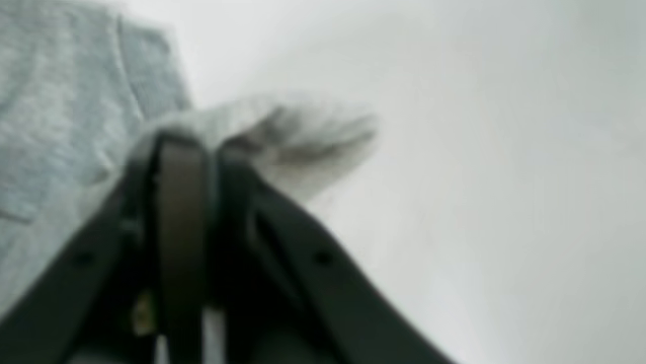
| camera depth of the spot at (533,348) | 8 inches |
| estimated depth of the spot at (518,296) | 8 inches |
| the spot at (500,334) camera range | 8 inches |
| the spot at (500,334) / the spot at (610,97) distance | 3 inches |
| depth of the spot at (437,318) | 8 inches |
